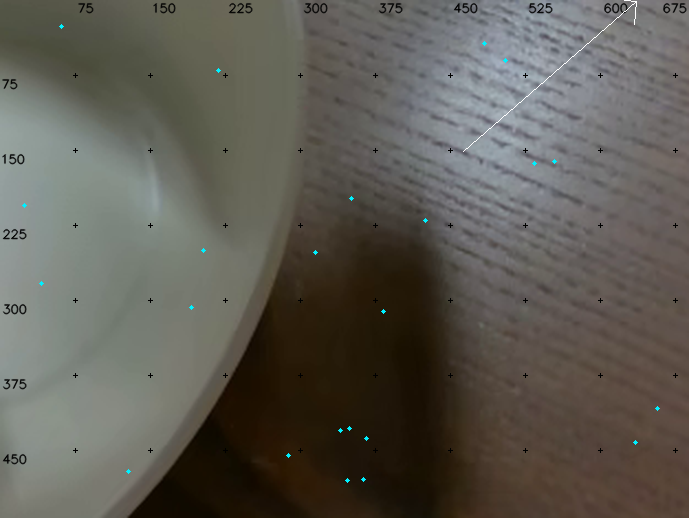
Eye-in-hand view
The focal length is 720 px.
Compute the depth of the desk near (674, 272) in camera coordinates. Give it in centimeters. approximately 16.5 cm
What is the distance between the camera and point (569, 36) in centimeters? approximately 17.6 cm
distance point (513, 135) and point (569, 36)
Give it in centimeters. approximately 2.8 cm
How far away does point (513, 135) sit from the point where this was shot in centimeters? approximately 17.1 cm
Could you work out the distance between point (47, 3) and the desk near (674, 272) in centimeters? approximately 15.8 cm
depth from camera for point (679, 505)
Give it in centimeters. approximately 15.6 cm
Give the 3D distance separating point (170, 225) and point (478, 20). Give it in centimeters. approximately 8.9 cm
